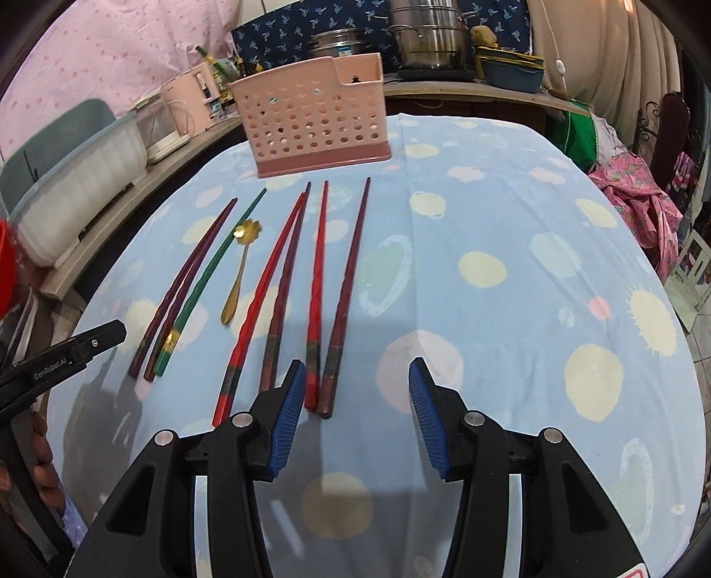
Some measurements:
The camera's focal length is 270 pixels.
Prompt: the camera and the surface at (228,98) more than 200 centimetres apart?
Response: no

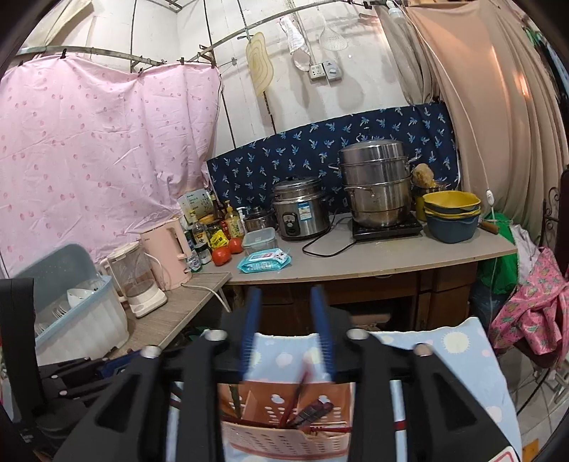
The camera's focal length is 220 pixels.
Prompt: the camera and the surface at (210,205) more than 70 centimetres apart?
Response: yes

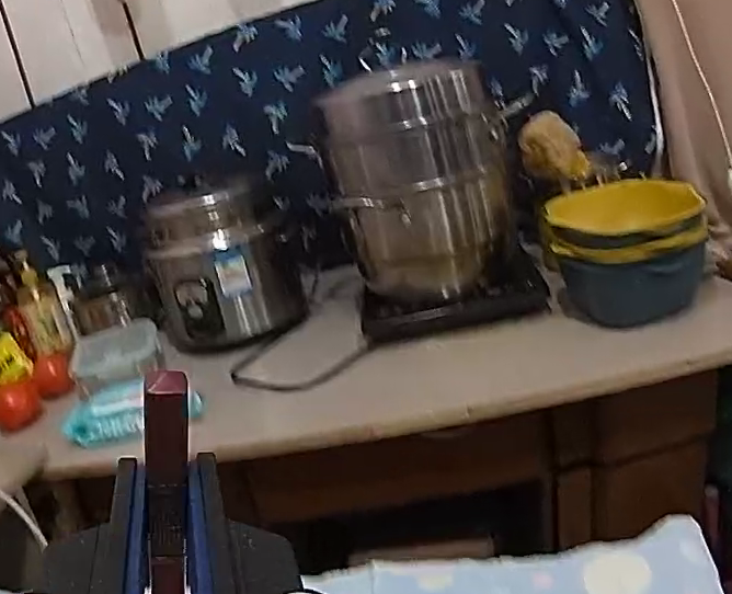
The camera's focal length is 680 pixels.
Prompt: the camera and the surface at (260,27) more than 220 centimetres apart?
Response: no

